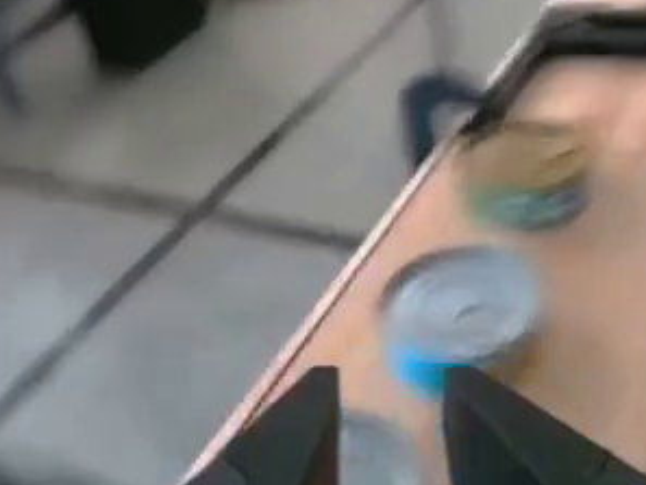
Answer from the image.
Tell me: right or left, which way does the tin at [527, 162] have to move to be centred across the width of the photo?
left
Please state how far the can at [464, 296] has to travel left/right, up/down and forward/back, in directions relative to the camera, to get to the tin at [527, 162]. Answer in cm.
5.6 centimeters to the right, then 8.5 centimeters up, then 8.2 centimeters forward
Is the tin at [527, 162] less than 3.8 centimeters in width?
no
